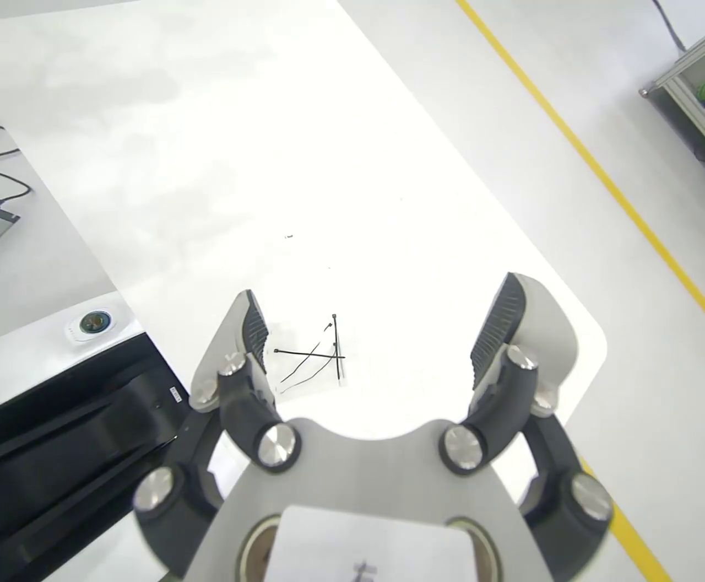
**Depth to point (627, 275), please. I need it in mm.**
Approx. 1409 millimeters

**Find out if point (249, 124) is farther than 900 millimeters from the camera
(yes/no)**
No

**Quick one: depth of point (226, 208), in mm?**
Approx. 367 millimeters

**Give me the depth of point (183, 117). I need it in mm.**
Approx. 384 millimeters

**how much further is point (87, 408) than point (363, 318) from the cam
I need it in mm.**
Approx. 168 millimeters

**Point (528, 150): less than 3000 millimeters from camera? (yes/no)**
Yes

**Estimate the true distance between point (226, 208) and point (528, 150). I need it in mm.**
Approx. 1733 millimeters

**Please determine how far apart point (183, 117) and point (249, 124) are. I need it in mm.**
Approx. 94 millimeters

